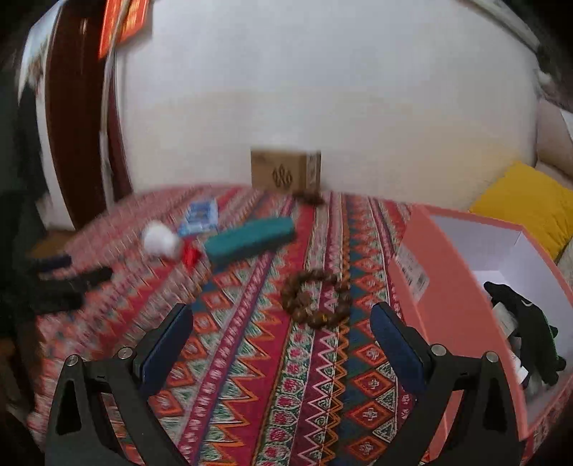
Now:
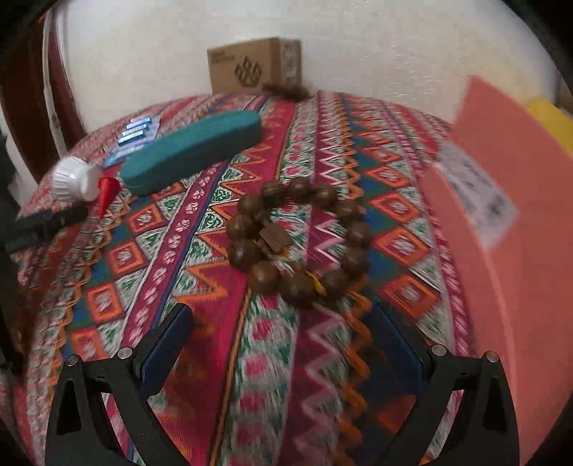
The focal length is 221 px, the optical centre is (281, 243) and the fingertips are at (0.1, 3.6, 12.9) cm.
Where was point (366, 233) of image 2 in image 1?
[350, 297]
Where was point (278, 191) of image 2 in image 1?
[306, 276]
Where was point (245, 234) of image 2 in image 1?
[290, 295]
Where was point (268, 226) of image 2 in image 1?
[300, 293]
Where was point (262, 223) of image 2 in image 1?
[298, 291]
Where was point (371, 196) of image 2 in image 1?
[355, 277]
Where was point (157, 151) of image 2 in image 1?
[232, 240]
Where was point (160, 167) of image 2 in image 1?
[236, 251]
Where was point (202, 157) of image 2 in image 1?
[260, 248]
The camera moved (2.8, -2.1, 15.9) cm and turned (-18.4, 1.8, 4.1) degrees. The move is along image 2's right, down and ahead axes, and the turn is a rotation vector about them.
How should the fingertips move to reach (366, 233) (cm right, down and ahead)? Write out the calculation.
In image 1: (350, 297)
Lens distortion: small
Corrected for the turn = (350, 297) rotated by (18.4, -1.8, -4.1) degrees = (342, 220)
Shift in x = 342 − 366 = -24 px
Pixels from centre = 342 − 281 = 61 px
Depth = (focal length × move right − pixels from centre × move ahead) ÷ shift = (221 × 2.8 − 61 × 15.9) ÷ (-24) = (618.8 − 969.9) ÷ (-24) = -351.1 ÷ (-24) = 14.6 cm
Right of the camera ≈ 5.9 cm
Down from the camera ≈ -0.7 cm
From the fingertips = (right, down, depth) − fingertips = (5.9, -0.7, 14.6) − (0.1, 3.6, 12.9) = (5.8, -4.3, 1.7) cm
Is that point where the fingertips would close? no
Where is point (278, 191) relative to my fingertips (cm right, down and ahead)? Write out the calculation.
In image 1: (306, 276)
Lens distortion: small
Corrected for the turn = (306, 276) rotated by (18.4, -1.8, -4.1) degrees = (299, 203)
Shift in x = 299 − 278 = 21 px
Pixels from centre = 299 − 281 = 18 px
Depth = (focal length × move right − pixels from centre × move ahead) ÷ shift = (221 × 2.8 − 18 × 15.9) ÷ 21 = (618.8 − 286.2) ÷ 21 = 332.6 ÷ 21 = 15.8 cm
Right of the camera = (x − centre x) × depth ÷ focal length = (278 − 281) × 15.8 ÷ 221 = -0.2 cm
Down from the camera = (y − centre y) × depth ÷ focal length = (191 − 243) × 15.8 ÷ 221 = -3.7 cm
From the fingertips = (right, down, depth) − fingertips = (-0.2, -3.7, 15.8) − (0.1, 3.6, 12.9) = (-0.3, -7.3, 2.9) cm
Is that point where the fingertips would close? no
